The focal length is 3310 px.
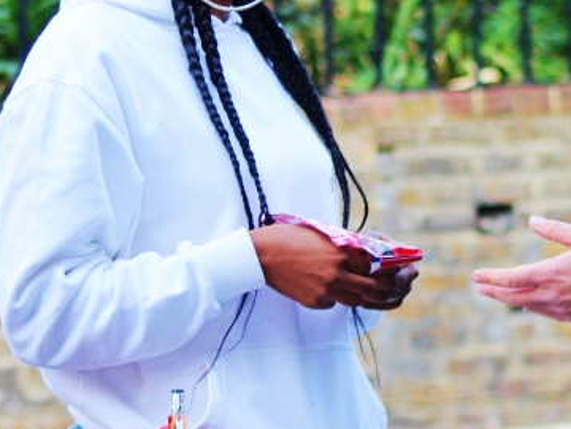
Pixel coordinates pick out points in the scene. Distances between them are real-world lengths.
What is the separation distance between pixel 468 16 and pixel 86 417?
33.4 feet

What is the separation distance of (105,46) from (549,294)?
2.51ft

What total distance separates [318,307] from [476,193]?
9054mm

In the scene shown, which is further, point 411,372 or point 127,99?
point 411,372

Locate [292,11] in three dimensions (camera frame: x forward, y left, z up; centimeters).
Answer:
(1411, -3, 86)

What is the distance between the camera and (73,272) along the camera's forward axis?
4.45 meters

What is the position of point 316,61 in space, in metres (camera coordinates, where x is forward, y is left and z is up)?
(14.32, -0.13, 0.66)

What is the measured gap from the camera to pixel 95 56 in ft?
15.1

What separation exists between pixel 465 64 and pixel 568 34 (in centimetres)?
48

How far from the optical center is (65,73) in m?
4.52

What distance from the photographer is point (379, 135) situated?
13.5 m

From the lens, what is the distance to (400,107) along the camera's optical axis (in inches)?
534

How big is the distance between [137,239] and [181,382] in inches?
8.4

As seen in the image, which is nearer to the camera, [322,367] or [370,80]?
[322,367]

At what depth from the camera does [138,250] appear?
474 centimetres

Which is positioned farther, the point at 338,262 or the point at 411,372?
the point at 411,372

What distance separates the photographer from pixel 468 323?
13616 mm

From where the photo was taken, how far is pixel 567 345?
13.9 meters

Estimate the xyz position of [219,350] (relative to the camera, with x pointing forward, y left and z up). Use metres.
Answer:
(4.73, 0.09, -0.19)

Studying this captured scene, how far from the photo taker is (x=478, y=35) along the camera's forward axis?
44.6ft

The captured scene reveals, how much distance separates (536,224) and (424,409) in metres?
9.21
